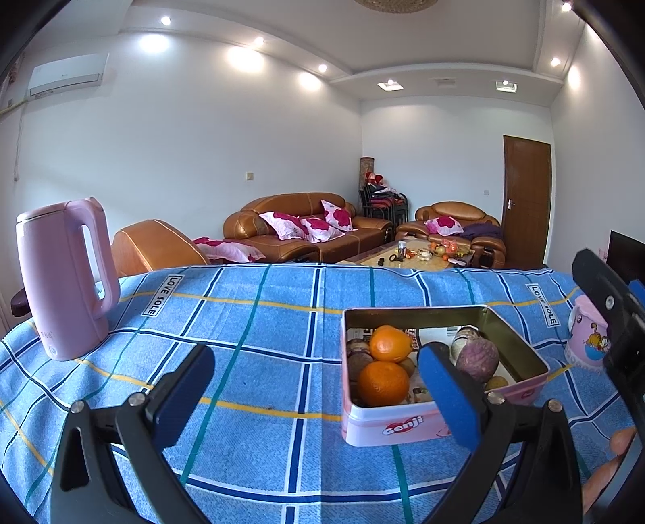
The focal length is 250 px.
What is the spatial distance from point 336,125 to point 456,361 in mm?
4135

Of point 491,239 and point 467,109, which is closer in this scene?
point 491,239

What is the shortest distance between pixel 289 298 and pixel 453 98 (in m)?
4.640

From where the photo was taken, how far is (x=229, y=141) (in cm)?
224.6

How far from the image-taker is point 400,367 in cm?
19.8

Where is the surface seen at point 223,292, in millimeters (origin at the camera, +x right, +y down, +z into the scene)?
(-134, 24, 342)

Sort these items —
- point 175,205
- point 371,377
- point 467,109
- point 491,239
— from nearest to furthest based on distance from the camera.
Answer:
point 371,377, point 175,205, point 491,239, point 467,109

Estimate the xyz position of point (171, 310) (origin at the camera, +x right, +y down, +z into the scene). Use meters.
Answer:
(-0.207, 0.050, 0.312)

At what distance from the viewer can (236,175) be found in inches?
95.63

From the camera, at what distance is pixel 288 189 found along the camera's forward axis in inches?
119.65

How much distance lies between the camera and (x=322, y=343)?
0.288 metres

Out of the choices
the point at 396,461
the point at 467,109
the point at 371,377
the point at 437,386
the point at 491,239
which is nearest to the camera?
the point at 437,386

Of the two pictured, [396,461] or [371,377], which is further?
[371,377]

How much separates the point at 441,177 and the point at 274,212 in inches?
114.42

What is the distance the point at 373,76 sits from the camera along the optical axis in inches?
110.02

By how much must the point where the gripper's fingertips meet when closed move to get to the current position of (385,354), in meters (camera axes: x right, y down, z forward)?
(0.065, 0.038, 0.083)

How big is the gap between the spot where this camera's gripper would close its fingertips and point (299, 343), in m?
0.165

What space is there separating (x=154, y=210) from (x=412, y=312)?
90.43 inches

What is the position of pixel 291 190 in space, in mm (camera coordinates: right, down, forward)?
(-313, -1120, 3077)

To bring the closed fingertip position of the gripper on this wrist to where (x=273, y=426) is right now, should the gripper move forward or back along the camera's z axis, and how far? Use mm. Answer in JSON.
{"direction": "forward", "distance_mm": 46}

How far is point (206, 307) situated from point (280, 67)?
3.523 metres

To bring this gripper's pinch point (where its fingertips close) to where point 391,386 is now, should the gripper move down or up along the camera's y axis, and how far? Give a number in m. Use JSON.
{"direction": "down", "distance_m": 0.055}

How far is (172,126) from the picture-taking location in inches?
67.72

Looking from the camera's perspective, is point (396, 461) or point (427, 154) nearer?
point (396, 461)

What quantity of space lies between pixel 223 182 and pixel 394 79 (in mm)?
3070

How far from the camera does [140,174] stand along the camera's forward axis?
5.355ft

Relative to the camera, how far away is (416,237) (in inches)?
119.62
